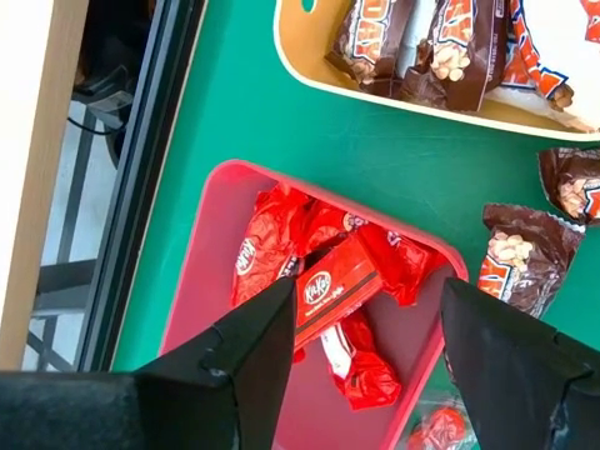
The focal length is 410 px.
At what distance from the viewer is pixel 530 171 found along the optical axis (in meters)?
0.189

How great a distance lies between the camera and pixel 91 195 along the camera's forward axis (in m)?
1.461

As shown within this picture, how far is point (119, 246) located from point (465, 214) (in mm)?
241

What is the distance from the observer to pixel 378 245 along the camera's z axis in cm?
20.4

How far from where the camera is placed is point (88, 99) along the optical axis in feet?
2.646

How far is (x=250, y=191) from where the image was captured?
22.0 cm

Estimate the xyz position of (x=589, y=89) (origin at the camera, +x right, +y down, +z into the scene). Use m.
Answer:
(0.103, -0.048, 0.138)

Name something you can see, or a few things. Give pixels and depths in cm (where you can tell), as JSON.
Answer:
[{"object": "orange tray", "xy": [420, 106]}, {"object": "red tray", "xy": [219, 250], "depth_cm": 22.2}]

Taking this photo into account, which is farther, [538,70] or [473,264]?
[473,264]

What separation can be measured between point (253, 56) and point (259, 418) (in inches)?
9.21

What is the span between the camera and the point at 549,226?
16.7 centimetres

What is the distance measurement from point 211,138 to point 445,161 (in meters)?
0.155

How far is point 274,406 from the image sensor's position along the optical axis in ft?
0.271

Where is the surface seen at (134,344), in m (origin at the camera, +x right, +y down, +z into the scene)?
(-0.132, 0.095, 0.328)

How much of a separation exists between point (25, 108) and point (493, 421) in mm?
387

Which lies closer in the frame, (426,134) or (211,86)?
(426,134)

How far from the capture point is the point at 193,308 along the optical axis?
0.223 meters
